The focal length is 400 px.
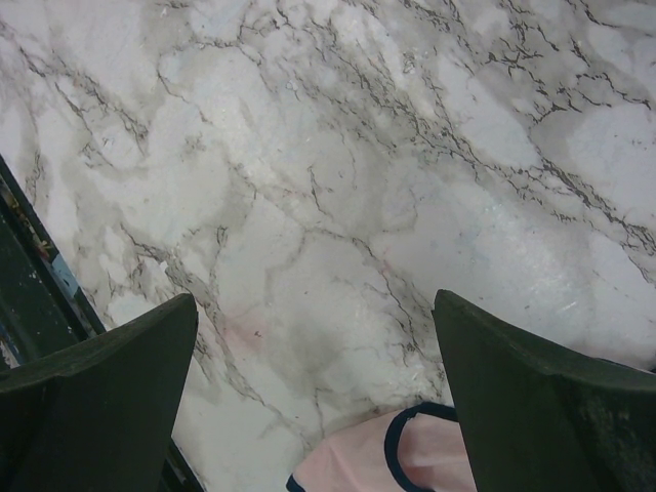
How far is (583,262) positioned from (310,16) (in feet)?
0.667

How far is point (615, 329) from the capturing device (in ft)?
0.677

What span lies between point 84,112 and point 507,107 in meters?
0.277

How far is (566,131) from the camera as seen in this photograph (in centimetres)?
20.3

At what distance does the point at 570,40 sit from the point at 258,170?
7.13 inches

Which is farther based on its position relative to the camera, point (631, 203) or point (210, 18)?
point (210, 18)

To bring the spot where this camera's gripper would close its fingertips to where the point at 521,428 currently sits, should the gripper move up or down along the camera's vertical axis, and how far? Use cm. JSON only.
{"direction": "down", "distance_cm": 1.7}

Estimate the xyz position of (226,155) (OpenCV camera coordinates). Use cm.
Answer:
(-6.7, -5.9, 25.5)

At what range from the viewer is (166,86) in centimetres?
26.2

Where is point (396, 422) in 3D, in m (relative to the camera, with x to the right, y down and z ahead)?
(0.037, 0.100, 0.228)

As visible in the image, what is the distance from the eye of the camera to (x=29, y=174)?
0.301m

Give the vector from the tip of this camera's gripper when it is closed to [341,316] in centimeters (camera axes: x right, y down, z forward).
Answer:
(1.3, 2.2, 9.7)

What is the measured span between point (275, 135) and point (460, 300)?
16.3cm

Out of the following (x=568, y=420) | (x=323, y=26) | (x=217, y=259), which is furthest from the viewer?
(x=217, y=259)

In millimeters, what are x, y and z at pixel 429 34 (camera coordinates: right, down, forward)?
(54, -115, 215)

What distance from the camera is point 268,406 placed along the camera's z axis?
0.873 feet

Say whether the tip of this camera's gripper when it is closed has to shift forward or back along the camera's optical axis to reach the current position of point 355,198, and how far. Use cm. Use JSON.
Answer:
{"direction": "forward", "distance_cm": 8.7}

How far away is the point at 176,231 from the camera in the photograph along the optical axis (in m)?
0.271

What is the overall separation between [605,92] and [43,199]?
369mm

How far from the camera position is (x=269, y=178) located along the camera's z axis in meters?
0.249

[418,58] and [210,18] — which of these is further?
[210,18]

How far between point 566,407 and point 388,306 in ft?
0.565

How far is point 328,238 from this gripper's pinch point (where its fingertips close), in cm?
9.7

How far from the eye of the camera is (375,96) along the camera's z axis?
227 mm

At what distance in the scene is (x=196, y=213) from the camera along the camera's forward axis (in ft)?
0.870

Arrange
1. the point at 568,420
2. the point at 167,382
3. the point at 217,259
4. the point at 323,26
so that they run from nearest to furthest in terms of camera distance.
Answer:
the point at 568,420
the point at 167,382
the point at 323,26
the point at 217,259

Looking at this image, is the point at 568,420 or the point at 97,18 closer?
the point at 568,420
